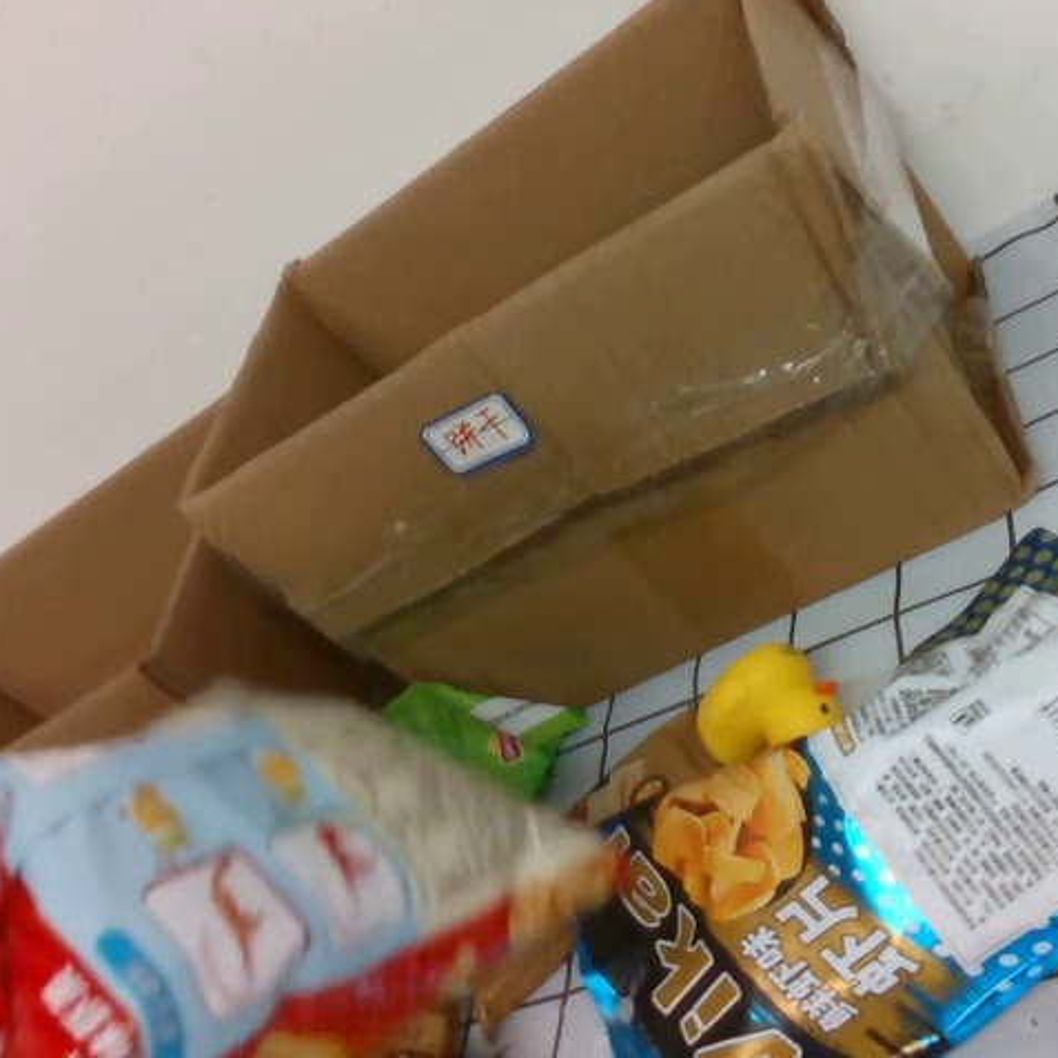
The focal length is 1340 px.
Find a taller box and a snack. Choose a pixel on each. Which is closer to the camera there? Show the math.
Taller box: pixel (628, 387), depth ≈ 46.4 cm
Snack: pixel (974, 812), depth ≈ 38.6 cm
Compare the depths: 38.6 < 46.4
Closer: snack
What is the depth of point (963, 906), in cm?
38.4
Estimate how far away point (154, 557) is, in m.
0.766
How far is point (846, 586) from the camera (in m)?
0.549
